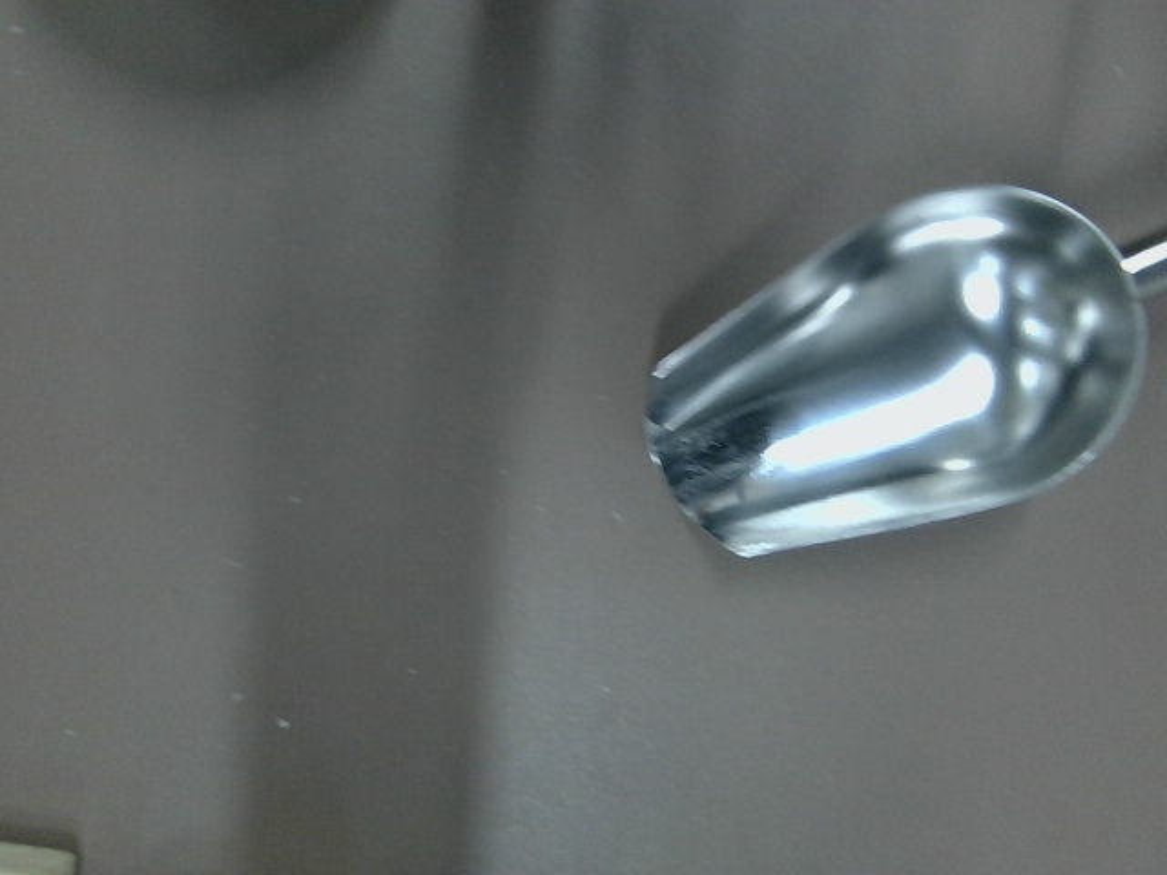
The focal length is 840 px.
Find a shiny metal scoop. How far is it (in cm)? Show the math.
Location: (938, 369)
Opposite edges: (878, 221), (947, 517)
Size in pixels = √((947 - 878)² + (517 - 221)²) = 304 px
Actual size ≈ 9.3 cm
Depth = focal length · actual size / size in pixels = 840 · 9.3 / 304 = 25.7 cm
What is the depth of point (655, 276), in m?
0.288
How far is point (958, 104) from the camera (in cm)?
28.0
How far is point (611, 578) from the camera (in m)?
0.298
